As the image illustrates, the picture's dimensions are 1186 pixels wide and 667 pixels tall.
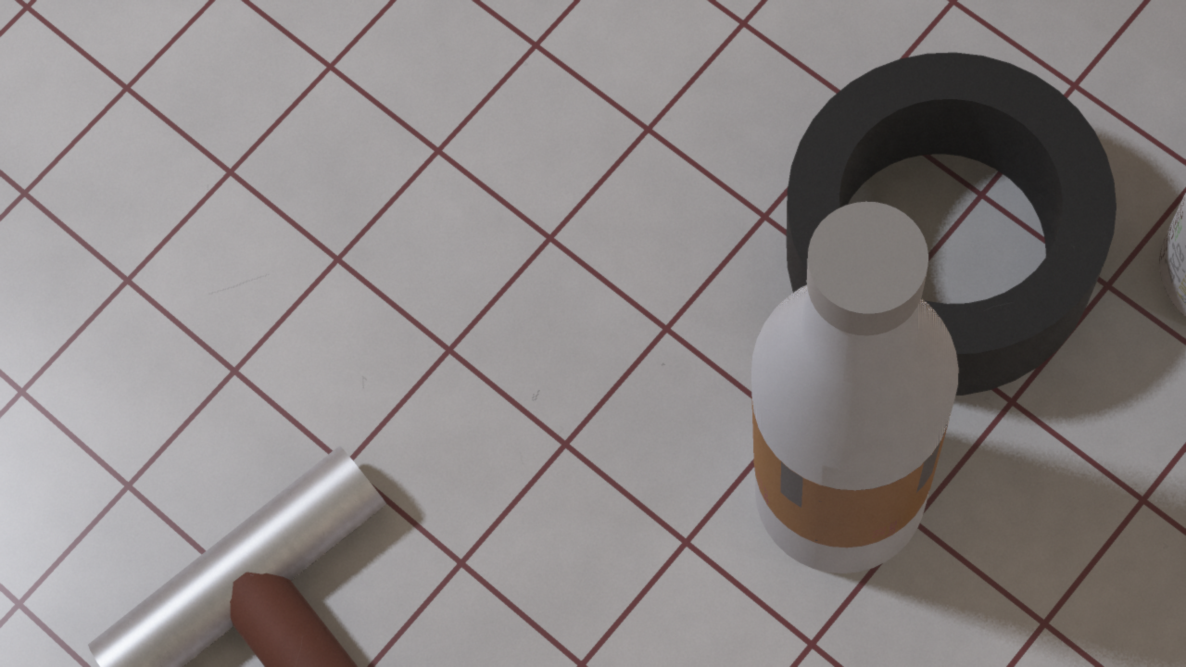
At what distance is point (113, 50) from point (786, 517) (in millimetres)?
331

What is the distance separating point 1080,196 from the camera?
727mm

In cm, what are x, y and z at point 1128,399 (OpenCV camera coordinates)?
(18.9, 2.3, 75.2)

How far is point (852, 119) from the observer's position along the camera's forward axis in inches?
29.23

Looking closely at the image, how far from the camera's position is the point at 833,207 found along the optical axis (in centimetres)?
73.2

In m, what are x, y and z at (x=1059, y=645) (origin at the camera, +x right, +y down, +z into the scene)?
(0.159, 0.107, 0.726)

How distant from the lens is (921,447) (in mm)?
610

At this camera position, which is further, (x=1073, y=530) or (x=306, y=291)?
(x=306, y=291)

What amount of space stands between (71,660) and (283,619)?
0.085 metres

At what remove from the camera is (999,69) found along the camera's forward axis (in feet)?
2.442

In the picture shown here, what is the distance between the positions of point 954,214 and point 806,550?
0.145m

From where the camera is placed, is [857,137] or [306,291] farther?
[306,291]

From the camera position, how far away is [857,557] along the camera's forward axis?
717mm

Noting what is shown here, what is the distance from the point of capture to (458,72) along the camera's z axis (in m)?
0.814

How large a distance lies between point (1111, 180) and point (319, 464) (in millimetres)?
291

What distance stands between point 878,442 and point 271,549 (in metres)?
0.237

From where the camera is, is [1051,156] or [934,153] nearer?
[1051,156]

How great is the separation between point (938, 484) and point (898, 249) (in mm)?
233

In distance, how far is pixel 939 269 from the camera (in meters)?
0.773

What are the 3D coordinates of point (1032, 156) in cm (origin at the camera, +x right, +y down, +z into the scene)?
(15.5, -6.3, 74.9)

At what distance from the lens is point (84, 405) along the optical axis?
2.567 feet
